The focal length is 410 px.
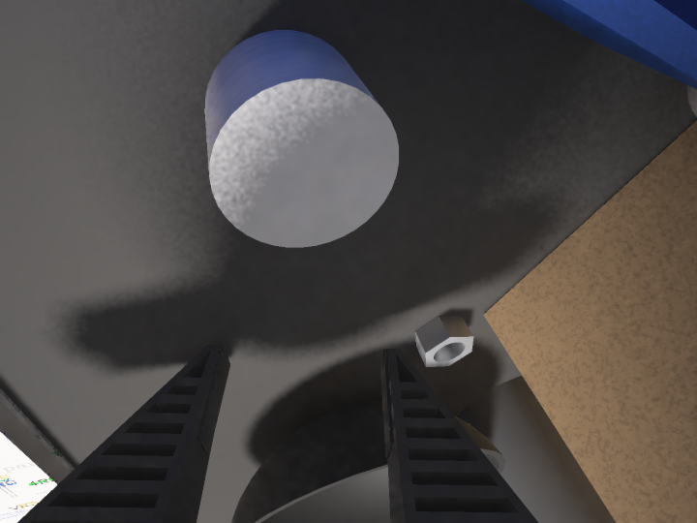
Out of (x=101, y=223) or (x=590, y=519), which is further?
(x=590, y=519)

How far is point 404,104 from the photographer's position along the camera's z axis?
8.9 centimetres

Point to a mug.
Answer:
(535,455)

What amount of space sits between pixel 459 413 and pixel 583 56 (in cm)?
19.4

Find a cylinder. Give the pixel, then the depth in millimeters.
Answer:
[295, 141], 63 millimeters

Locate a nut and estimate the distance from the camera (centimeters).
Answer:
(441, 336), 14.9 centimeters

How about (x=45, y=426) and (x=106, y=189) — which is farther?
(x=45, y=426)

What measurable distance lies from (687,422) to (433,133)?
0.322 feet

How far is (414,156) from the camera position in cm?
10.0

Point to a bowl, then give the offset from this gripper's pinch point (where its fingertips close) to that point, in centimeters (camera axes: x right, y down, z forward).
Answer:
(330, 464), offset (0.8, 3.9, 0.8)

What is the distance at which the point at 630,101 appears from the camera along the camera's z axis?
10.7cm

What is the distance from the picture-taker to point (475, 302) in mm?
155

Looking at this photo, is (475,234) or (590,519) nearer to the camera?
(475,234)

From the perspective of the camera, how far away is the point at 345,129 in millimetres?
64

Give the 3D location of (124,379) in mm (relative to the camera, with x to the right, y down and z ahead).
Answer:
(-71, 37, 129)

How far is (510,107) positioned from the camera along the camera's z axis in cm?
9.8

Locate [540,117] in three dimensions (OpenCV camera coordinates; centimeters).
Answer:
(4.8, -3.6, 10.2)

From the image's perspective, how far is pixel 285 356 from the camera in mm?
145

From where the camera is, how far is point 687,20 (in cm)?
7.3

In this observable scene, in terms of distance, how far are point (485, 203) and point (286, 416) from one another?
123mm

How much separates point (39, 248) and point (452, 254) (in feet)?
0.360
